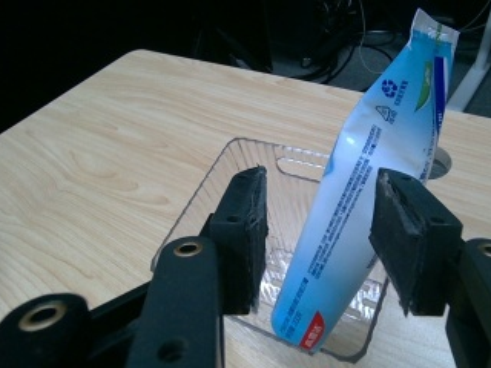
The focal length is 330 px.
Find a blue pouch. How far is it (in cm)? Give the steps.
Position in the image: (367, 190)
Edges: (297, 344), (442, 26)
Size in pixels = √((442 - 297)² + (344 - 26)²) = 349 px
Physical size ≈ 16.3 cm
Distance from the camera = focal length · physical size / size in pixels = 330 · 16.3 / 349 = 15.4 cm
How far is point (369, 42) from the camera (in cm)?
176.8
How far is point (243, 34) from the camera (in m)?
1.470
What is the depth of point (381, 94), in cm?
12.0
